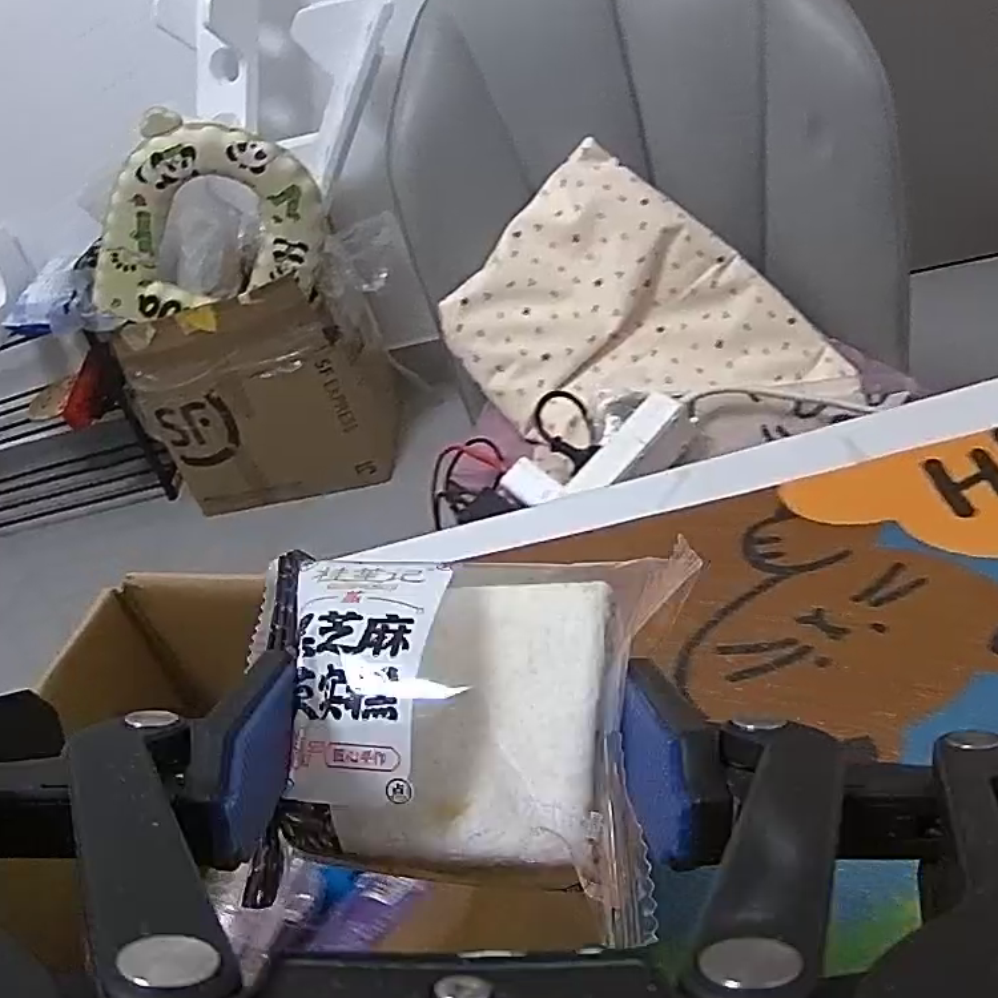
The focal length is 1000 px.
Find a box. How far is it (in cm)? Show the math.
Pixel: (268, 391)
Edge pixels: (154, 436), (389, 363)
Apparent span = √((389 − 154)² + (436 − 363)²) = 246 px
Physical span ≈ 45.4 cm
Depth = focal length × physical span ÷ apparent span = 1000 × 45.4 ÷ 246 = 184.6 cm
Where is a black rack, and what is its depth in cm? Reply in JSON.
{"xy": [112, 463], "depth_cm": 205.3}
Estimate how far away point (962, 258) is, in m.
1.880
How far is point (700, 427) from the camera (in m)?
0.797
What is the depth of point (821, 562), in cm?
36.8
